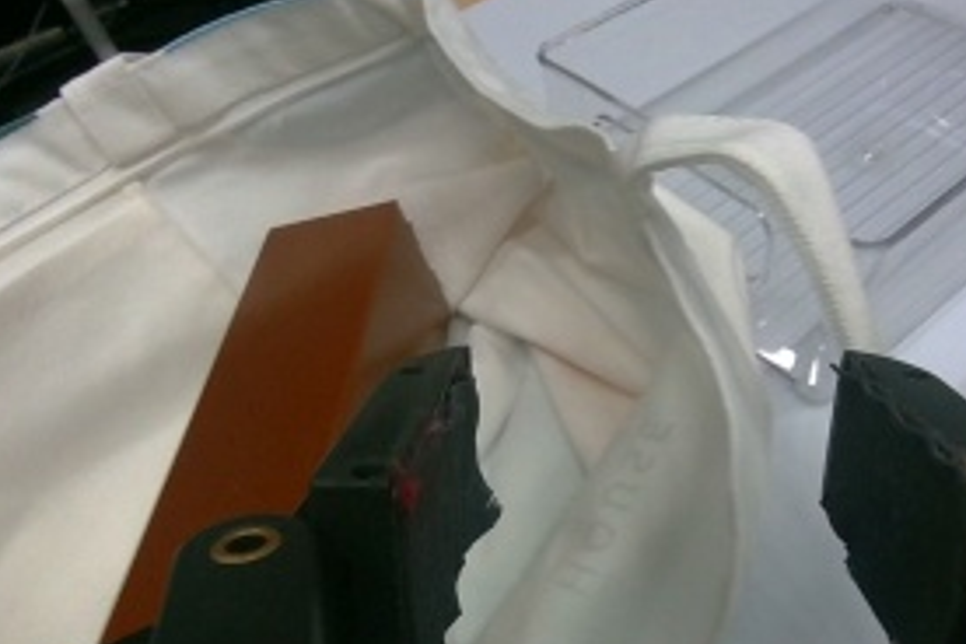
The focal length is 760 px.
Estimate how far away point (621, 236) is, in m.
0.257
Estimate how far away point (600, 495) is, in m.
0.203
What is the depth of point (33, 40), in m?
1.552
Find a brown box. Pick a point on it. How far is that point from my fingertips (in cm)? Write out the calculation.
Where the fingertips would meet: at (649, 436), depth ≈ 11.4 cm
Brown box: at (278, 369), depth ≈ 21.3 cm
Forward = object depth − fingertip depth = 21.3 − 11.4 = 9.9 cm
Right of the fingertips ≈ -9.6 cm
Down from the fingertips ≈ -1.2 cm
Straight-line distance = √(forward² + right² + down²) = √(9.9² + (-9.6)² + (-1.2)²) = 13.8 cm
